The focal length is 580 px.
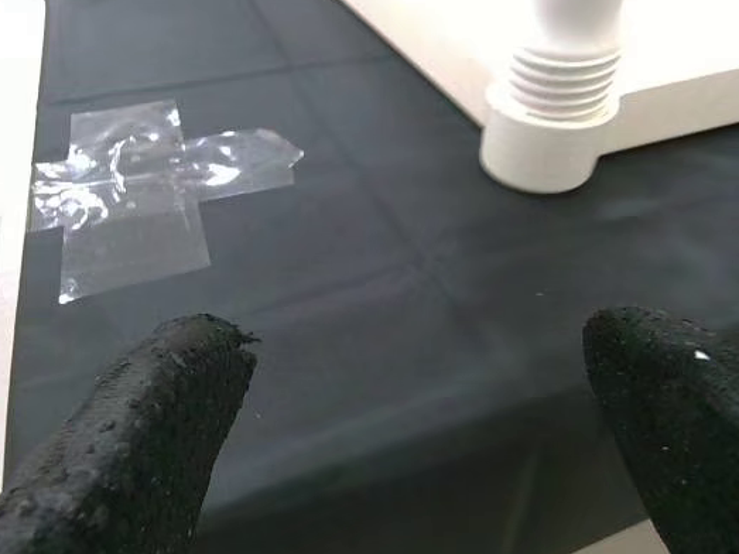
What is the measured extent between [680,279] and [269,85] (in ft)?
0.845

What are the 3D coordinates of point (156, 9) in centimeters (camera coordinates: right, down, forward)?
(-16.8, -21.1, 45.6)

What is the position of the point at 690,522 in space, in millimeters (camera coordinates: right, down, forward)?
(41, 31, 73)

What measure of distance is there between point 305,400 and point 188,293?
0.074 metres

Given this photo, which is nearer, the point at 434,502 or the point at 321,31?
the point at 434,502

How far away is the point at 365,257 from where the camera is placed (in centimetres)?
25.1

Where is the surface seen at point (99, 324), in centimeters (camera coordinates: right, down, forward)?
(-10.6, 1.9, 22.6)

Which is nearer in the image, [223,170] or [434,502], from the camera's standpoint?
[434,502]

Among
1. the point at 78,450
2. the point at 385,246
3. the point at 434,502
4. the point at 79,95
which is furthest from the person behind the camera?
the point at 79,95

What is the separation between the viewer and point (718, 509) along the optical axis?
6.7 centimetres

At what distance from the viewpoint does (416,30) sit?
0.366m

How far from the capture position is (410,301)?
234 millimetres

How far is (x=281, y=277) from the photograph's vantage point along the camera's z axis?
241mm

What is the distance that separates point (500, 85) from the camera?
0.276 m

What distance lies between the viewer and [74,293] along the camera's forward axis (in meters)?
0.237

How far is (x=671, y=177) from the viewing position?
0.997ft

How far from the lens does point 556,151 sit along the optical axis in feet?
0.889

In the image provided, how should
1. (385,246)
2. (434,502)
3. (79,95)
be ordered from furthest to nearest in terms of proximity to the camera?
(79,95)
(385,246)
(434,502)

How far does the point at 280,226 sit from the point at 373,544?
0.461ft

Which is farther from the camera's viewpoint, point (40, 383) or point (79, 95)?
point (79, 95)

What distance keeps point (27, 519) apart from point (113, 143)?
296 millimetres

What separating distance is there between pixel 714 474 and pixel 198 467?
66 mm

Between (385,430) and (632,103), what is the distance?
208mm
